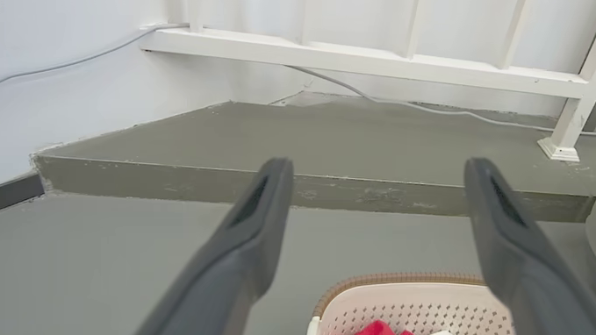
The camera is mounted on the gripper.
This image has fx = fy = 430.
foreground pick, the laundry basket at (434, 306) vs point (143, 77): The laundry basket at (434, 306)
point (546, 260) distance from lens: 7 centimetres
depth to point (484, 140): 92 centimetres
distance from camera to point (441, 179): 79 centimetres
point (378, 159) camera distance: 83 centimetres
